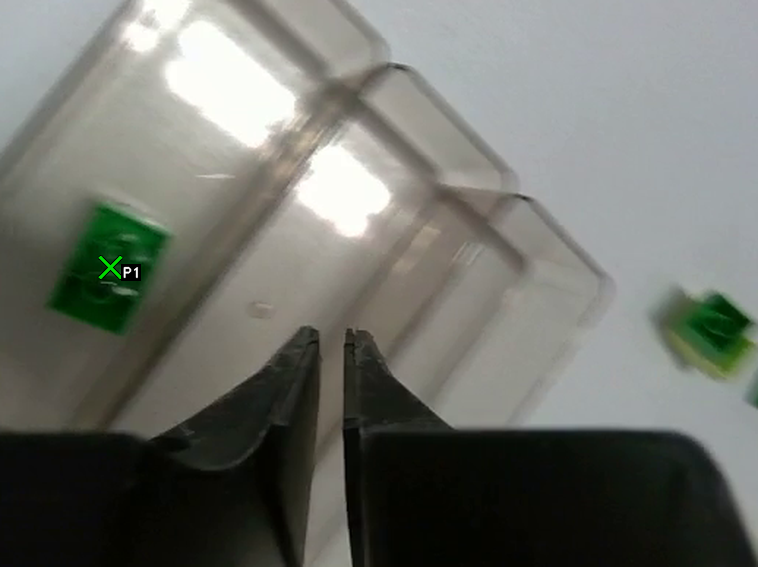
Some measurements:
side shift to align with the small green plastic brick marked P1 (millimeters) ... 92 left
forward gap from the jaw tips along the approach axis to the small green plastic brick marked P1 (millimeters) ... 64
